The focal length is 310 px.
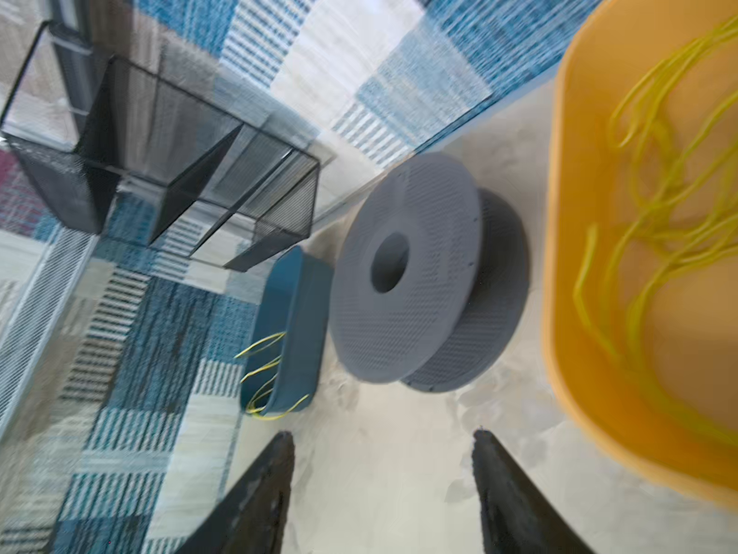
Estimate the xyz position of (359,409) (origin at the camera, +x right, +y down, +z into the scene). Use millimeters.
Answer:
(-10, 144, 367)

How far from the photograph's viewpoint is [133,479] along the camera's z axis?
633mm

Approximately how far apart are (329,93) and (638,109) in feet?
1.074

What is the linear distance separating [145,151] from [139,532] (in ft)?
2.217

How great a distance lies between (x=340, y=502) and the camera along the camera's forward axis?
34.6 centimetres

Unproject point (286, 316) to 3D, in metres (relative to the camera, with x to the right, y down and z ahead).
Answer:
(-0.151, 0.068, 0.584)

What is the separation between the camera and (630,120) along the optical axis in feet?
0.640

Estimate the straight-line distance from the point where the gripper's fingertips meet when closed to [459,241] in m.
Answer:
0.157

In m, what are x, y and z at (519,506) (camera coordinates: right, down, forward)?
(0.032, 0.045, 0.065)

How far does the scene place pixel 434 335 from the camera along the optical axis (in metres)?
0.213

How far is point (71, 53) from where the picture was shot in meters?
0.346

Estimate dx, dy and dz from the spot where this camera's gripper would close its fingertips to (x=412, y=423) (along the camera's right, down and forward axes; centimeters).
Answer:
(3.8, 8.0, 20.0)

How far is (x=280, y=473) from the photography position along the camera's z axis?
8.4cm

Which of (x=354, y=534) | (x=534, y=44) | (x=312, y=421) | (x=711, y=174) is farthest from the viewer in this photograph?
(x=312, y=421)

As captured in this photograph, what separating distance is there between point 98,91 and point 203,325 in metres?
0.505

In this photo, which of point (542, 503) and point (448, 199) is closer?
point (542, 503)

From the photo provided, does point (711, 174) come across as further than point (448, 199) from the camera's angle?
No

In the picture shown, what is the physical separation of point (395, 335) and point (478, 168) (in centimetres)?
18.9

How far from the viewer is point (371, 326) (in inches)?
10.97

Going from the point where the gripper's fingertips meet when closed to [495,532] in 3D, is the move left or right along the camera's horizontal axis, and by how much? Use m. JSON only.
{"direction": "right", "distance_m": 0.029}

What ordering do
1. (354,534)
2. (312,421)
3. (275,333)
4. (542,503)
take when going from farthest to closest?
1. (275,333)
2. (312,421)
3. (354,534)
4. (542,503)

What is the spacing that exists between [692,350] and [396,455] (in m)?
0.237

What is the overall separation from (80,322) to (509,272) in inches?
29.96

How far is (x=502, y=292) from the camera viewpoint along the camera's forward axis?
252mm

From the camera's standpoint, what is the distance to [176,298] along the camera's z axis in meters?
0.715

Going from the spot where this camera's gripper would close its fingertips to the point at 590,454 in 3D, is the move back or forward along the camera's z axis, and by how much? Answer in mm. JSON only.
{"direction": "forward", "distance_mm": 82}
